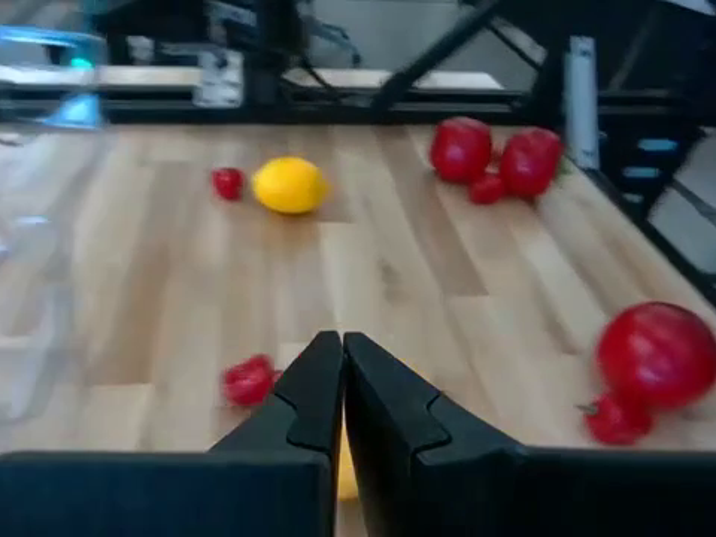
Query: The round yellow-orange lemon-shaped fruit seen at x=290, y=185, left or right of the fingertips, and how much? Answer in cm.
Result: 2 centimetres left to line up with the round yellow-orange lemon-shaped fruit seen at x=290, y=185.
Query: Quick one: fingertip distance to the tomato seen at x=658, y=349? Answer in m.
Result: I'd put it at 0.28 metres.
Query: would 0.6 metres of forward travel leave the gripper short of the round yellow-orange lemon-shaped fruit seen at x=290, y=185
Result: No
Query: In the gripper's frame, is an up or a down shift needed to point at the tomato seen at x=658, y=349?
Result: To aim directly at the tomato seen at x=658, y=349, the end effector must shift, in its own frame, down.
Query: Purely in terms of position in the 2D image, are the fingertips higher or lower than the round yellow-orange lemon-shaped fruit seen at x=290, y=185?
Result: The fingertips are lower in the 2D image.
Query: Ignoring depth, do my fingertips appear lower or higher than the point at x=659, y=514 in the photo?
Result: The fingertips are higher in the photo.
